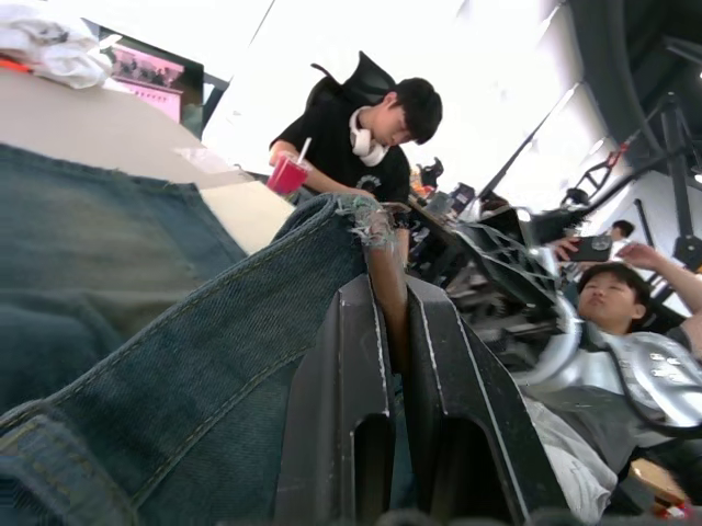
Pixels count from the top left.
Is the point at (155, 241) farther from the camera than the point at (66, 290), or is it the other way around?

the point at (155, 241)

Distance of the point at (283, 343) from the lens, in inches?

~4.5 inches

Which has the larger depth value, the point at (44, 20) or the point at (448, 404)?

the point at (44, 20)

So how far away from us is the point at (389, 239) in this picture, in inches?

~3.4 inches

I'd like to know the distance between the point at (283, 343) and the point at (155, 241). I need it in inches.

~10.5 inches

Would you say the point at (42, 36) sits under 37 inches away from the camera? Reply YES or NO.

YES

